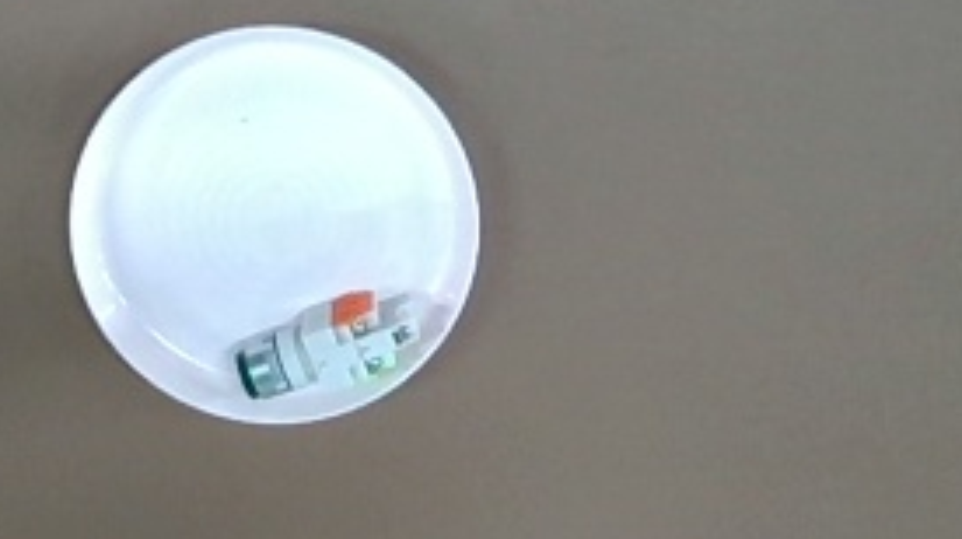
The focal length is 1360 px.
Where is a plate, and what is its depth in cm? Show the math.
Pixel: (267, 176)
Endpoints: (71, 224), (477, 224)
Span in pixels = 477 - 71 = 406 px
Physical span ~ 18.4 cm
Depth = focal length * physical span / span in pixels = 1360 * 18.4 / 406 = 61.6 cm
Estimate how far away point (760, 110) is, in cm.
61.2
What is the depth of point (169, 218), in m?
0.624
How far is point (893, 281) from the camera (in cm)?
62.4
